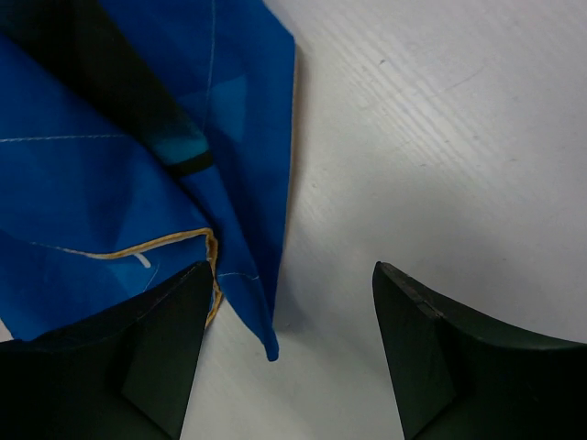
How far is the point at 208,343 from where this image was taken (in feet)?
0.680

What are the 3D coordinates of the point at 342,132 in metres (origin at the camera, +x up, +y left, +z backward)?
(0.041, -0.025, -0.171)

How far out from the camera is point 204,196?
0.162m

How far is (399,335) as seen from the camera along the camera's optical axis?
0.109m

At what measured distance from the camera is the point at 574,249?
5.72 inches

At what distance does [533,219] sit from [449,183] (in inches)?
1.42

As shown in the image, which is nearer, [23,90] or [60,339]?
[60,339]

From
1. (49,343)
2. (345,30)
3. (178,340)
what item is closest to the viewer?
(49,343)

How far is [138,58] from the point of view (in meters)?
0.127

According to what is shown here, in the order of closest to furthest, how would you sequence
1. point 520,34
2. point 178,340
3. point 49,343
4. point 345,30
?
point 49,343, point 178,340, point 520,34, point 345,30

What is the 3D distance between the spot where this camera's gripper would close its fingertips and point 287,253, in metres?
0.037

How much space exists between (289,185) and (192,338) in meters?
0.089

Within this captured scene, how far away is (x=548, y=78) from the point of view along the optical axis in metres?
0.143

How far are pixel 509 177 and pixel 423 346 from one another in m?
0.098

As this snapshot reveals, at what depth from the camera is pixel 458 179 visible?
0.157 metres

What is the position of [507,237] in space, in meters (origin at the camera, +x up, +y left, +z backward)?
(-0.008, -0.093, -0.153)

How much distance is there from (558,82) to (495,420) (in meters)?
0.140

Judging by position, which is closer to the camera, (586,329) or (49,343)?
(49,343)

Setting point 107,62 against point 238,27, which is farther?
point 238,27

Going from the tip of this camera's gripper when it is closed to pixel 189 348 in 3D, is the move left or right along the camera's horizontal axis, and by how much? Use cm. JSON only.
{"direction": "left", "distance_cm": 3.3}

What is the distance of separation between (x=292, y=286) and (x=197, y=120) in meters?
0.097

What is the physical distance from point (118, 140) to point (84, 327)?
8.1 cm

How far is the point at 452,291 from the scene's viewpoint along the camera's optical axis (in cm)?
16.2

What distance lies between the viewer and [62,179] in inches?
4.97

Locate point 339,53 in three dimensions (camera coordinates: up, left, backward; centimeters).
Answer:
(7.7, -2.3, -16.8)

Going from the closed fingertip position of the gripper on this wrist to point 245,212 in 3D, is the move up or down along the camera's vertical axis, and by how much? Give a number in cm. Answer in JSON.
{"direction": "up", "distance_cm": 2.4}

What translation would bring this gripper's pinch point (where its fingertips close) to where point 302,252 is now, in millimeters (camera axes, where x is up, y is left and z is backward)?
(4, -6, -34)
